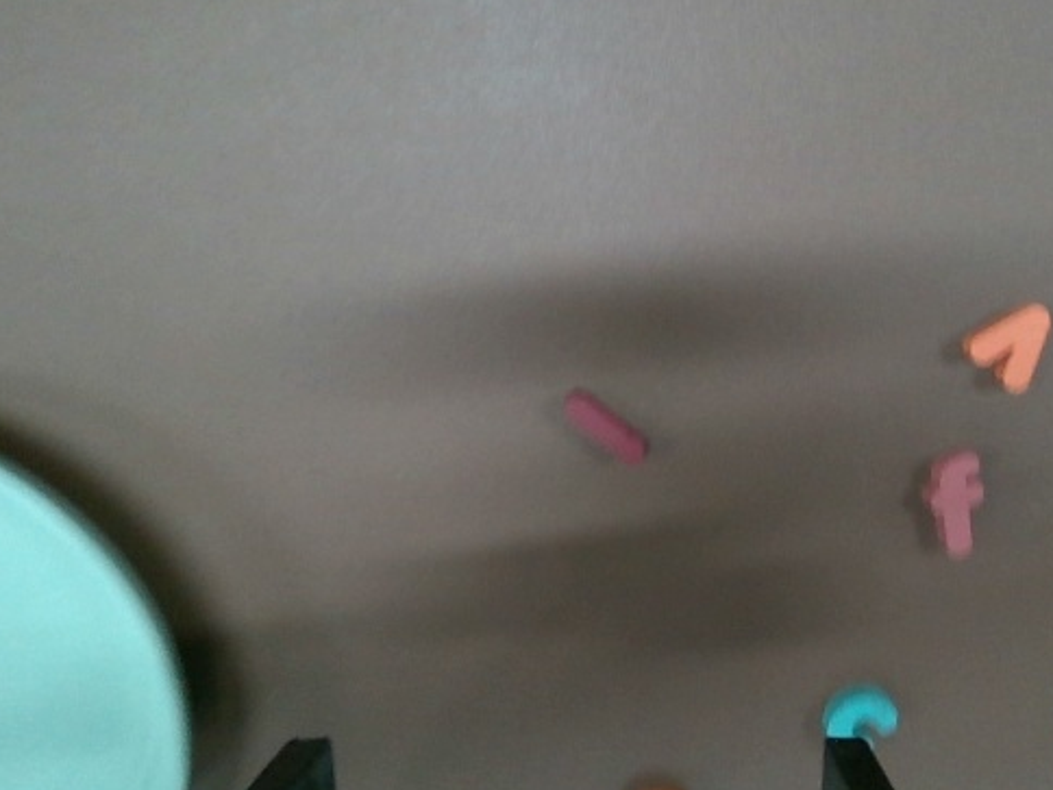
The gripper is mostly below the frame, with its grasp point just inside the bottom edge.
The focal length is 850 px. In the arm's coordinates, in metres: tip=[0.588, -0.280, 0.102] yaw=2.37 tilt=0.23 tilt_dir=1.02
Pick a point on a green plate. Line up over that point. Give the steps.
Green plate: at (57, 701)
Where the gripper would land: (582, 531)
Offset right in the picture: about -0.168 m
Offset up in the picture: about -0.048 m
Picture right, in the arm's axes = (cos(yaw), sin(yaw)) = (cos(2.37), sin(2.37)) = (-0.717, 0.697)
Picture up, in the arm's axes = (-sin(yaw), cos(yaw)) = (-0.697, -0.717)
Move = offset right * picture right + offset up * picture up = -0.168 * (-0.717, 0.697) + (-0.048) * (-0.697, -0.717) = (0.154, -0.083) m
Target = tip + move = (0.588, -0.280) + (0.154, -0.083) = (0.742, -0.363) m
Distance to move = sqrt(0.154^2 + (-0.083)^2) = 0.175 m
Already lined up (within 0.02 m)? 0.175 >= 0.02, so no
